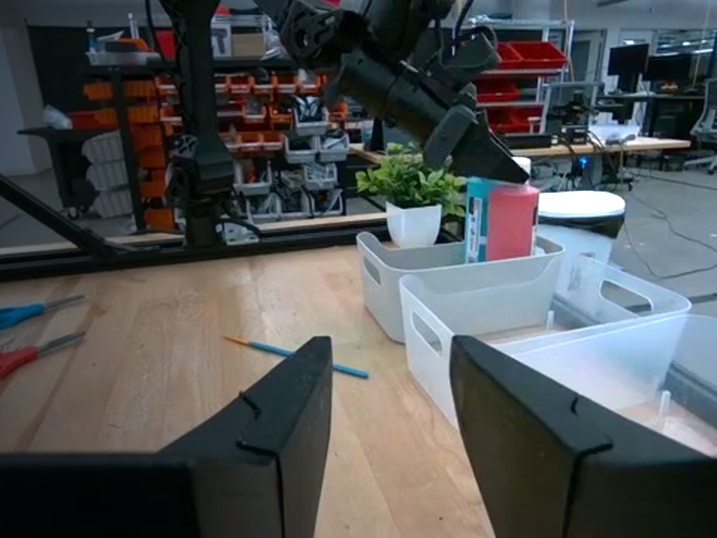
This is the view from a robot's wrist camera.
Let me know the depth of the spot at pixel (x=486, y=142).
447 millimetres
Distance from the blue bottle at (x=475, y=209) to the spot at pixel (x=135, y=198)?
2570 millimetres
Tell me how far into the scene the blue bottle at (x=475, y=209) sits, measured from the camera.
543 millimetres
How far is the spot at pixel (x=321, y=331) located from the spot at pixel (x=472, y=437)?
423 millimetres
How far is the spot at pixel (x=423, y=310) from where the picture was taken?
374 millimetres
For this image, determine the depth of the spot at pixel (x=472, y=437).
92 millimetres
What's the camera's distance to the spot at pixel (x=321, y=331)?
509 millimetres
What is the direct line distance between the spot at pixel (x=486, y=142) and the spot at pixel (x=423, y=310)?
177 millimetres
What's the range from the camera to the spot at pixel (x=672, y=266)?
3026 millimetres
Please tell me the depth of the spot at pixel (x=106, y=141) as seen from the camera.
2762 millimetres
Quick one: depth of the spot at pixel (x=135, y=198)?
2677 millimetres
